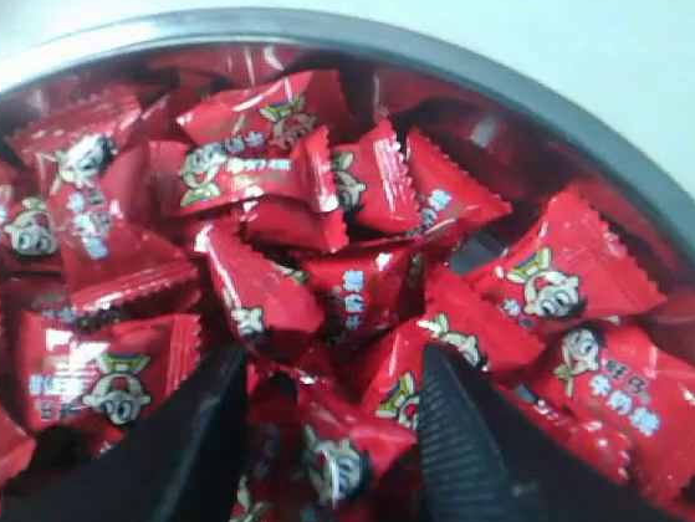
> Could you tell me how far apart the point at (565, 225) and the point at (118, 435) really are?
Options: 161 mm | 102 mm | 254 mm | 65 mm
102 mm
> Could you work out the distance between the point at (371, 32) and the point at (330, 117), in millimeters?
21 mm.
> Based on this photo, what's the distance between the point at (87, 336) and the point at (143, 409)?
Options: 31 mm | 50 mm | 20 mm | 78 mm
20 mm
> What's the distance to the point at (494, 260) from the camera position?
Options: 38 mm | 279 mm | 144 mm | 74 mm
144 mm
